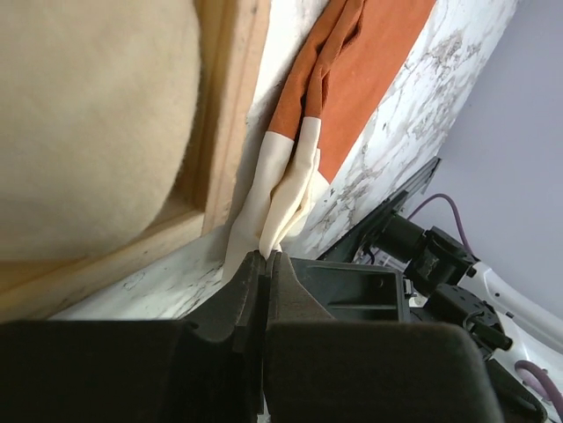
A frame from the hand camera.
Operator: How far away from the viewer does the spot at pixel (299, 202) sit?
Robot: Measured from the camera, the spot at pixel (299, 202) is 0.149 metres away.
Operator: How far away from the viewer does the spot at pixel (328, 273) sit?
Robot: Measured from the camera, the spot at pixel (328, 273) is 0.191 metres away.
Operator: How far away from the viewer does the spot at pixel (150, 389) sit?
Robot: Measured from the camera, the spot at pixel (150, 389) is 0.030 metres away.
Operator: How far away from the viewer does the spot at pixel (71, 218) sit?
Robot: Measured from the camera, the spot at pixel (71, 218) is 0.034 metres away.
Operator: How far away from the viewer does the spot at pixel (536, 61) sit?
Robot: Measured from the camera, the spot at pixel (536, 61) is 0.589 metres away.
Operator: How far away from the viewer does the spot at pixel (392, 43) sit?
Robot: Measured from the camera, the spot at pixel (392, 43) is 0.203 metres away.
